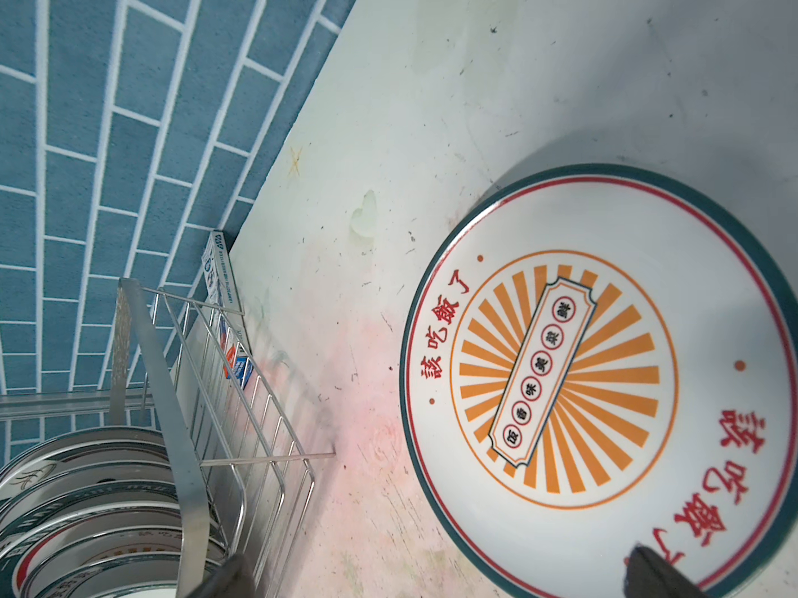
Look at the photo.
Going 0.14 metres along the direction the fingers point: short of the sunburst plate at [588, 381] still?
nope

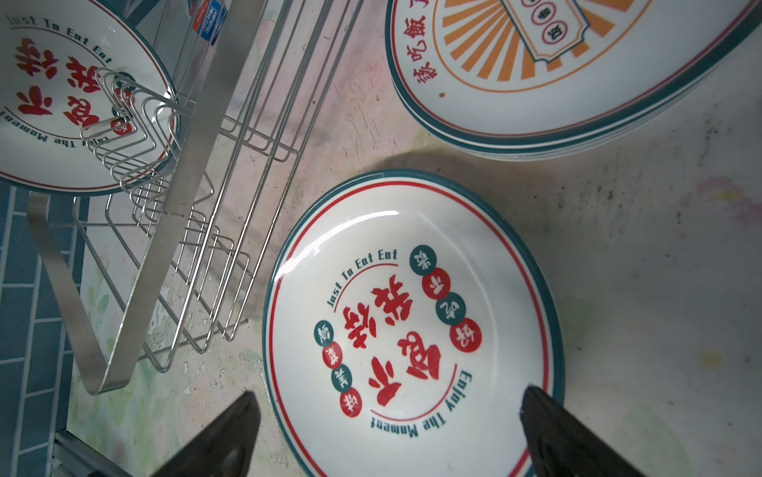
Going 0.04 metres along the direction the fingers point: short of the red-character plate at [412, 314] still?
yep

